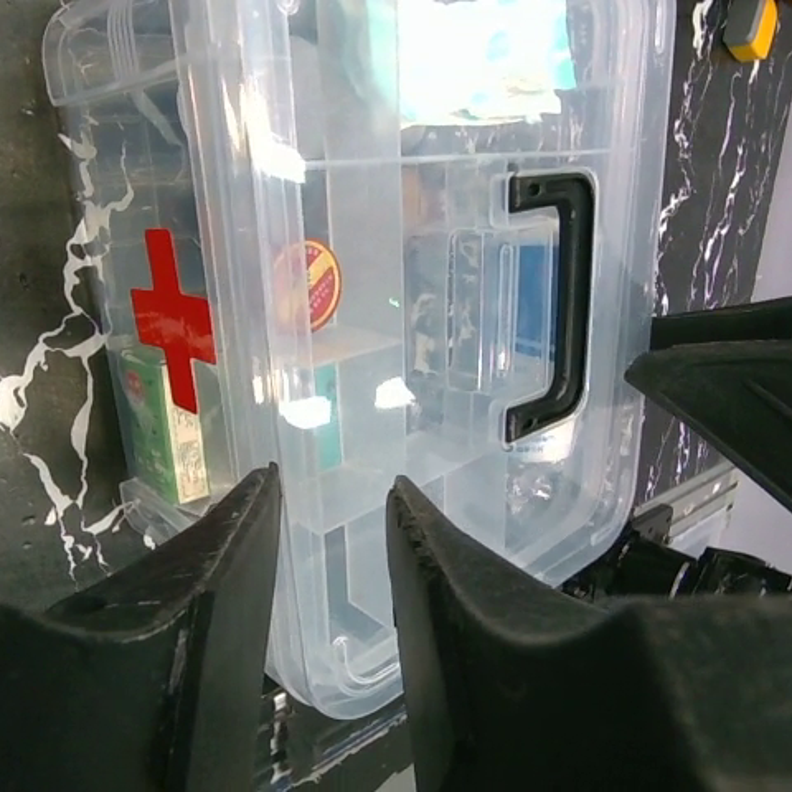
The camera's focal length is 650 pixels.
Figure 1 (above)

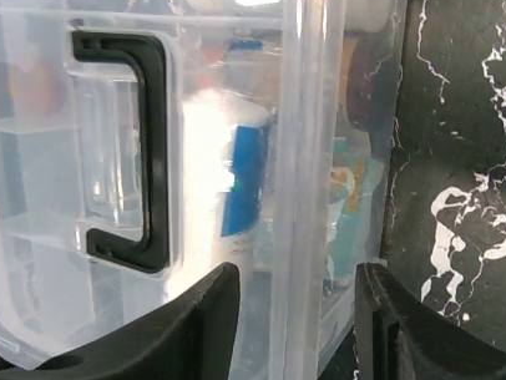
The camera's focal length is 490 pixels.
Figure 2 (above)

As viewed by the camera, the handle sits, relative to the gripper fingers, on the left.
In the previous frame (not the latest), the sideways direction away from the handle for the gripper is left.
